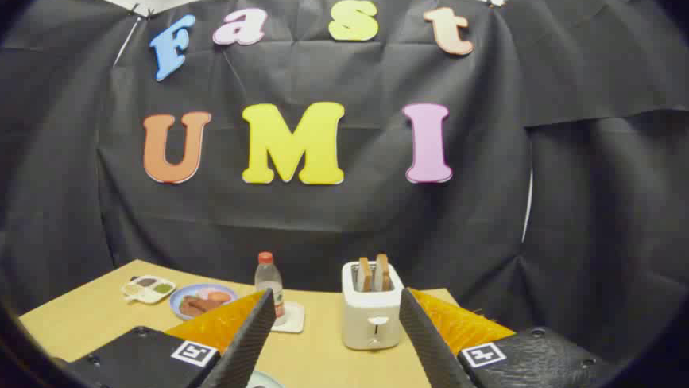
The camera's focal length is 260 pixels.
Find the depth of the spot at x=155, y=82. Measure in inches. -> about 30.7 in
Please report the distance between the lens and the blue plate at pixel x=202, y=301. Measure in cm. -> about 54.5 cm
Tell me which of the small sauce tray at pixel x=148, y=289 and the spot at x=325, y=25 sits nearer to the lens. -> the small sauce tray at pixel x=148, y=289
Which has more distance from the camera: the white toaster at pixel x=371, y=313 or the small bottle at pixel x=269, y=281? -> the small bottle
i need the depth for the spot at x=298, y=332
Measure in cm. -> about 51.5 cm
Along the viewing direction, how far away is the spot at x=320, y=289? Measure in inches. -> about 33.2 in
